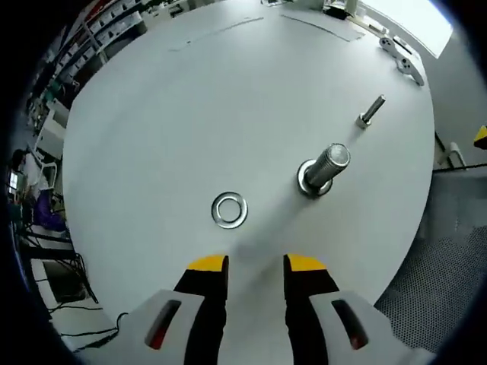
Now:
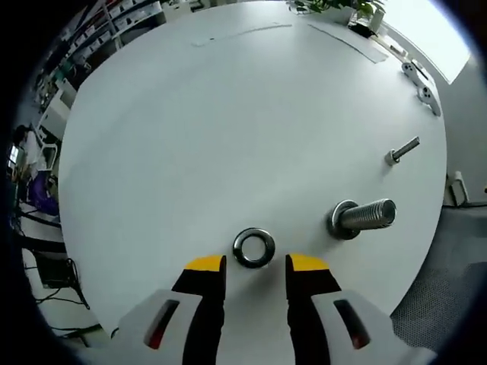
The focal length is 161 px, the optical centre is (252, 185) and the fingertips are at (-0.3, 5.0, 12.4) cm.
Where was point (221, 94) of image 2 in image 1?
[201, 89]
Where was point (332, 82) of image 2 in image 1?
[303, 64]
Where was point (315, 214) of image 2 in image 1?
[285, 178]
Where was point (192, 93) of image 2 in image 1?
[175, 92]
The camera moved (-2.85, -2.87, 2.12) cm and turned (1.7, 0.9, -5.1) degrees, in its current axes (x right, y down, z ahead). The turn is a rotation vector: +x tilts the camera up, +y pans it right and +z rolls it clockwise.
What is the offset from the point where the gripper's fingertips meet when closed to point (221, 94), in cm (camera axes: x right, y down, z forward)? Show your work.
Same point in image 1: (201, 89)
Lens distortion: too large to triangulate
Depth ≈ 18.3 cm
Right of the camera ≈ -4.0 cm
Down from the camera ≈ -11.8 cm
Offset = (right, down, depth) - fingertips = (-4.0, -11.8, 18.3) - (-0.3, 5.0, 12.4) = (-3.7, -16.8, 5.9) cm
Between the fingers? no
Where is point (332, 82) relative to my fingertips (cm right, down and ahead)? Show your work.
Same point in image 1: (303, 64)
Lens distortion: too large to triangulate
Depth ≈ 19.7 cm
Right of the camera ≈ 12.7 cm
Down from the camera ≈ -16.5 cm
Offset = (right, down, depth) - fingertips = (12.7, -16.5, 19.7) - (-0.3, 5.0, 12.4) = (13.0, -21.5, 7.3) cm
Between the fingers? no
